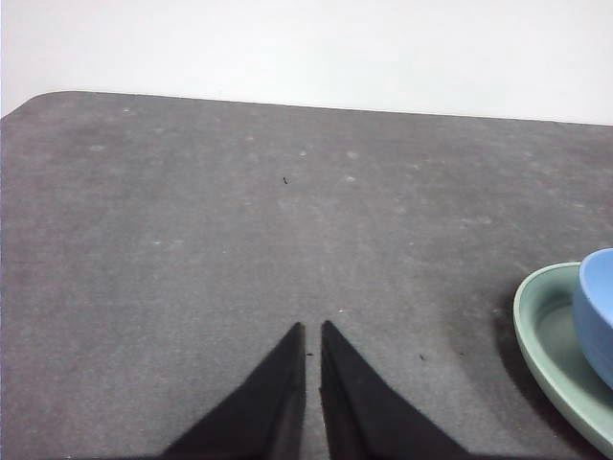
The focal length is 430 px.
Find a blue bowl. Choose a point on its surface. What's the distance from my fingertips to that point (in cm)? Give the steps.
Where the fingertips would meet: at (317, 335), depth ≈ 12.3 cm
Blue bowl: at (598, 311), depth ≈ 24.0 cm
Forward = object depth − fingertip depth = 24.0 − 12.3 = 11.7 cm
Right of the fingertips ≈ 15.5 cm
Down from the fingertips ≈ 1.5 cm
Distance = √(forward² + right² + down²) = √(11.7² + 15.5² + 1.5²) = 19.5 cm
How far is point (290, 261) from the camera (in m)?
0.352
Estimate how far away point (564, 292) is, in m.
0.336
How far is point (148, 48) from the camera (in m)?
0.633
